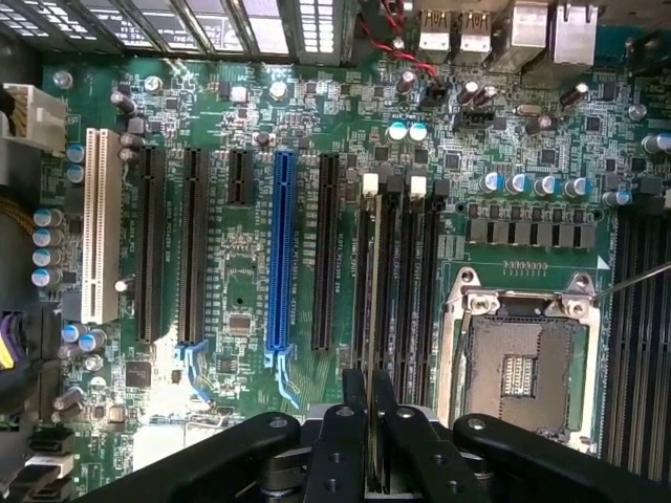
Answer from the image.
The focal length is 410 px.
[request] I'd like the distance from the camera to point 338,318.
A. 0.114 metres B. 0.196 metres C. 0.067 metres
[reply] B. 0.196 metres
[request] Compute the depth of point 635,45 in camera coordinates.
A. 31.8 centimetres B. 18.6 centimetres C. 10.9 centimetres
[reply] B. 18.6 centimetres
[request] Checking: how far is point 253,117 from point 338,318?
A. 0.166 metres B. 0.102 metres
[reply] B. 0.102 metres
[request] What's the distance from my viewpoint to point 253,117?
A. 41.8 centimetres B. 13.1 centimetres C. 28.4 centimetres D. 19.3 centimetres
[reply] D. 19.3 centimetres
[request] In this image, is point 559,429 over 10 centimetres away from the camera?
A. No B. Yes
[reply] B. Yes
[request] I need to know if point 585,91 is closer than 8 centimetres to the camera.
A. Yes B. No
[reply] B. No
